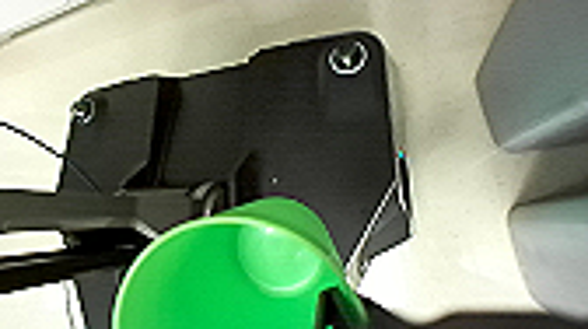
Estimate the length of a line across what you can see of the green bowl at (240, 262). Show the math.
True span ≈ 8.3 cm
Edges: (134, 262), (341, 262)
Span in the image = 341 - 134 = 207 px
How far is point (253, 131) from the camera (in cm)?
49.9
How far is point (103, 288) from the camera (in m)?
0.53
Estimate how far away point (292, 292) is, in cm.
17.9
